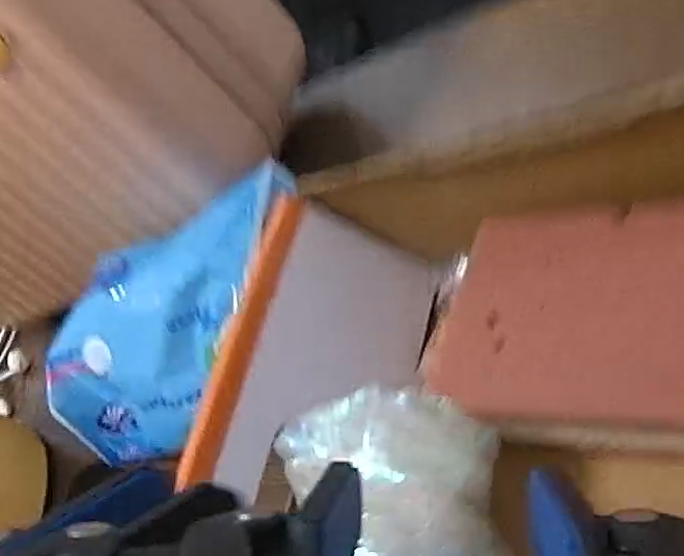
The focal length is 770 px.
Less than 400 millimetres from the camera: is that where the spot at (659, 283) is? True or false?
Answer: true
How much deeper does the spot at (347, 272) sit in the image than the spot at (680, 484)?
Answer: roughly 75 millimetres
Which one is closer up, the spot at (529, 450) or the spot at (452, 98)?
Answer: the spot at (529, 450)
